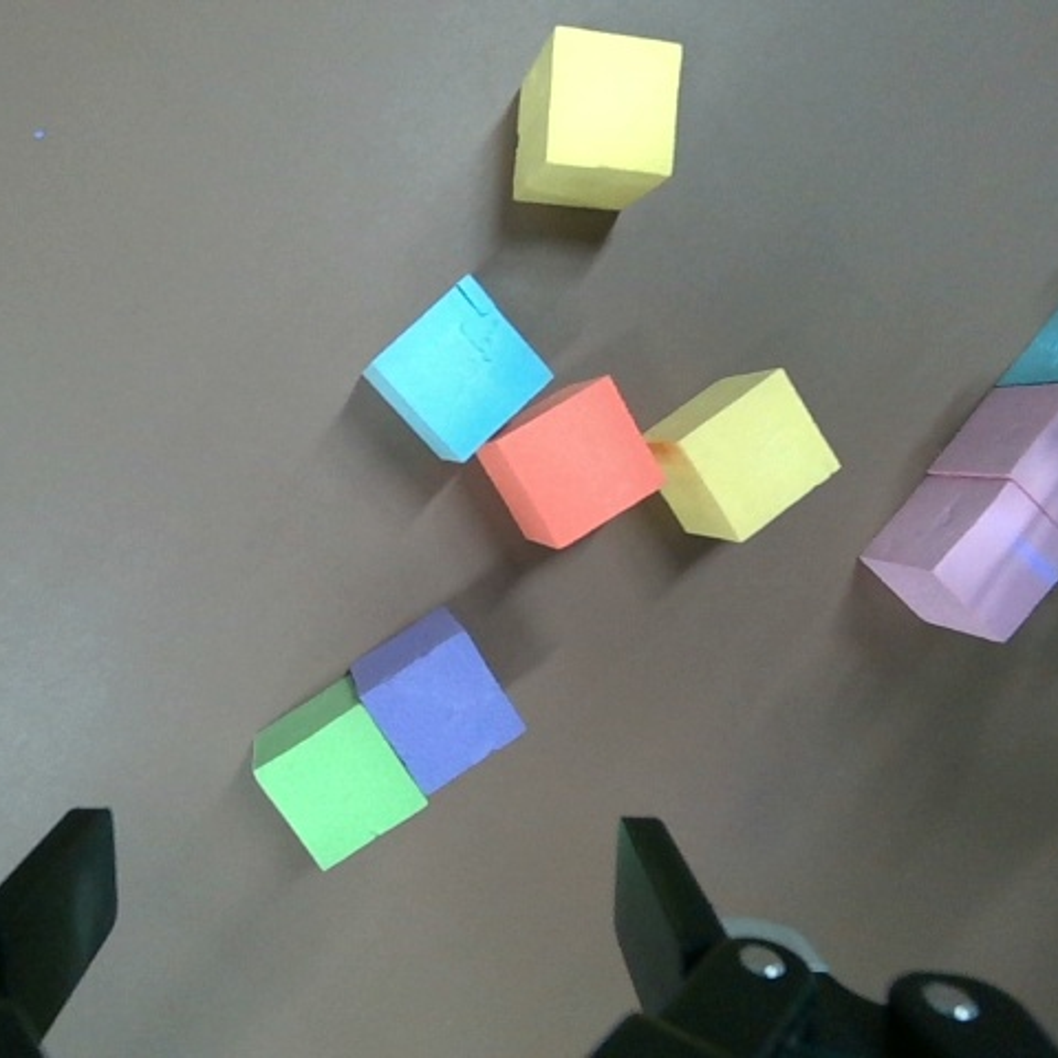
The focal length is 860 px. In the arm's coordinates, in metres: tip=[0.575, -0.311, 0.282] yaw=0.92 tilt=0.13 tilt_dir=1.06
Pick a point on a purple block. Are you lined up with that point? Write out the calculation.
Purple block: pixel (437, 699)
Where the gripper would land: (332, 620)
Gap right in the image: about 0.047 m
Gap up in the image: about -0.030 m
Image right, in the arm's axes = (cos(yaw), sin(yaw)) = (cos(0.92), sin(0.92)) = (0.606, 0.796)
Image up, in the arm's axes = (-sin(yaw), cos(yaw)) = (-0.796, 0.606)
Move = gap right * image right + gap up * image up = 0.047 * (0.606, 0.796) + (-0.030) * (-0.796, 0.606) = (0.052, 0.019) m
New position = tip + move = (0.575, -0.311) + (0.052, 0.019) = (0.627, -0.292) m
Distance to move = sqrt(0.052^2 + 0.019^2) = 0.055 m
Lined up (within 0.02 m)? 0.055 >= 0.02, so no
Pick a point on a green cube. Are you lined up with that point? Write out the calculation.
Green cube: pixel (342, 772)
Where the gripper would land: (332, 620)
Gap right in the image: about 0.001 m
Gap up in the image: about -0.062 m
Image right, in the arm's axes = (cos(yaw), sin(yaw)) = (cos(0.92), sin(0.92)) = (0.606, 0.796)
Image up, in the arm's axes = (-sin(yaw), cos(yaw)) = (-0.796, 0.606)
Move = gap right * image right + gap up * image up = 0.001 * (0.606, 0.796) + (-0.062) * (-0.796, 0.606) = (0.050, -0.037) m
New position = tip + move = (0.575, -0.311) + (0.050, -0.037) = (0.625, -0.348) m
Distance to move = sqrt(0.050^2 + (-0.037)^2) = 0.062 m
Lined up (within 0.02 m)? 0.062 >= 0.02, so no
